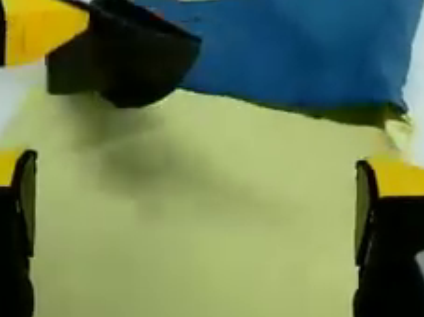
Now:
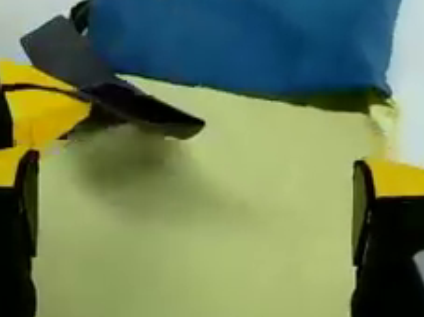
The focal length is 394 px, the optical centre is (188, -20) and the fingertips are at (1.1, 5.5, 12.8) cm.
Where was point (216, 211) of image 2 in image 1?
[226, 217]
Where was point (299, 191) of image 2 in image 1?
[311, 203]
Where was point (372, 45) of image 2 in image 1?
[390, 61]
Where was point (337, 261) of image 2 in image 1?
[343, 271]
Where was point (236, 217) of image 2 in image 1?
[246, 224]
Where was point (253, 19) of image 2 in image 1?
[272, 30]
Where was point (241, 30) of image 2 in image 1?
[261, 40]
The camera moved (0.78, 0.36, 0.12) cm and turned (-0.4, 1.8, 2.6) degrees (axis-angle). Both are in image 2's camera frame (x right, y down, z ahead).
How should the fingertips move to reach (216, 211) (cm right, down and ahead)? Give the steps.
Same point in image 1: (226, 217)
Lens distortion: too large to triangulate
Estimated depth ~ 20.8 cm
Right of the camera ~ 1.7 cm
Down from the camera ~ 13.9 cm
Offset = (right, down, depth) - fingertips = (1.7, 13.9, 20.8) - (1.1, 5.5, 12.8) = (0.6, 8.4, 8.0) cm
Would closing now pinch that exact spot? no
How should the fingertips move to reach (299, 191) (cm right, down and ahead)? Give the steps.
Same point in image 1: (311, 203)
Lens distortion: too large to triangulate
Estimated depth ~ 19.8 cm
Right of the camera ~ 6.4 cm
Down from the camera ~ 12.2 cm
Offset = (right, down, depth) - fingertips = (6.4, 12.2, 19.8) - (1.1, 5.5, 12.8) = (5.3, 6.7, 7.0) cm
Would closing now pinch that exact spot? no
